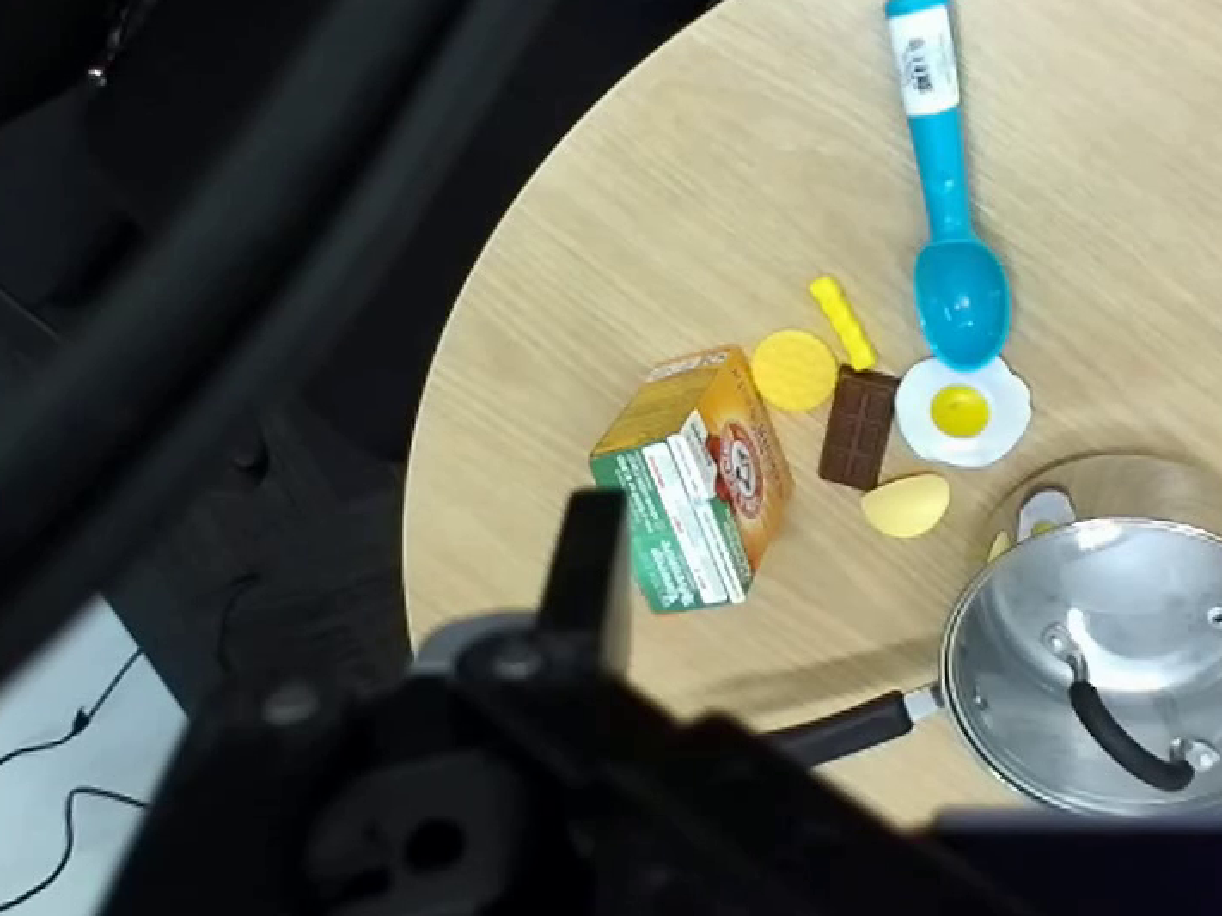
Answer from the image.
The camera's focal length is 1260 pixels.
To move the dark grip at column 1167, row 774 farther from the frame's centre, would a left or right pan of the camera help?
Left

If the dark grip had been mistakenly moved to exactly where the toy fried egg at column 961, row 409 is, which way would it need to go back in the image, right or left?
Right

